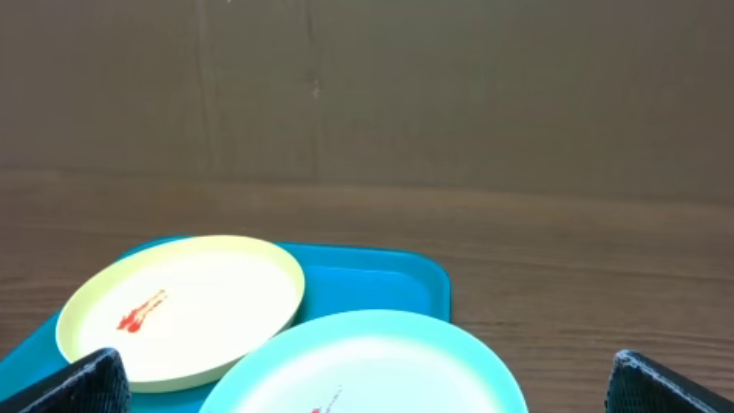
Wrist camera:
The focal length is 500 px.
What's the distance from my viewpoint to the blue plate at (370, 379), in millimeters? Tell me briefly.
The depth is 334mm.
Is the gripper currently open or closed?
The gripper is open.
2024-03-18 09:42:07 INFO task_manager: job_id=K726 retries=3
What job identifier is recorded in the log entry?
The recorded job identifier is K726.
distance from the cardboard wall at (495, 56) to the surface at (455, 262), in millimeters? Tell me briefly.
Close to 241mm.
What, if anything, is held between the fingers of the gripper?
Nothing appears to be held
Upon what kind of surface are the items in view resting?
A brown wood-grain surface
